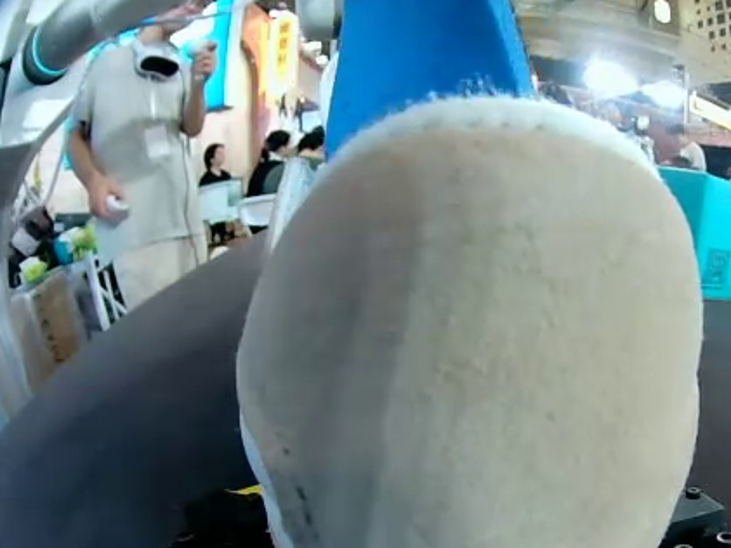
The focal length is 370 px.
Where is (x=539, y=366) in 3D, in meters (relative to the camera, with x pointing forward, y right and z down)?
(0.036, 0.019, 0.010)

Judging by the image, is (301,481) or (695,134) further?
(695,134)

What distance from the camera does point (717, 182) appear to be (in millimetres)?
234

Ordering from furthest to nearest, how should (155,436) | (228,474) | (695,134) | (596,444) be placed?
1. (695,134)
2. (155,436)
3. (228,474)
4. (596,444)

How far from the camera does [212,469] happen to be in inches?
5.68

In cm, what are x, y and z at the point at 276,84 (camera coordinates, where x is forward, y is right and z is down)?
(432.6, -129.9, -253.0)

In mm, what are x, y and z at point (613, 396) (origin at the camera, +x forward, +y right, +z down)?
(35, 29, 14)

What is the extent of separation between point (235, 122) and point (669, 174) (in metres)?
4.444

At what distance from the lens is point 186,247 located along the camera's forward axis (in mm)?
920

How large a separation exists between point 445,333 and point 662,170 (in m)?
0.455

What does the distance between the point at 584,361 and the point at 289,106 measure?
5190mm

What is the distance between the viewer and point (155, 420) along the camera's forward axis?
0.604 feet

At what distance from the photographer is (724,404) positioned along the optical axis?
12.2 centimetres

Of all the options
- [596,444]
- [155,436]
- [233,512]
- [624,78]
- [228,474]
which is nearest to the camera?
[596,444]

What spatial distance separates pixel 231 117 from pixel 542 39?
4918 mm

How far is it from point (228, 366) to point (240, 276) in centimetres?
24.2

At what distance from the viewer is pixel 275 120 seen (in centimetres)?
439.2

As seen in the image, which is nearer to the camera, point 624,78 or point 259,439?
point 259,439

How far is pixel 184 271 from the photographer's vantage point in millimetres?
922

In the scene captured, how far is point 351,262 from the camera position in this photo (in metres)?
0.044

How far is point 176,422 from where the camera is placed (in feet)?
0.595

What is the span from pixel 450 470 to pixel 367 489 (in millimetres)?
11

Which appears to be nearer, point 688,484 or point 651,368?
point 651,368
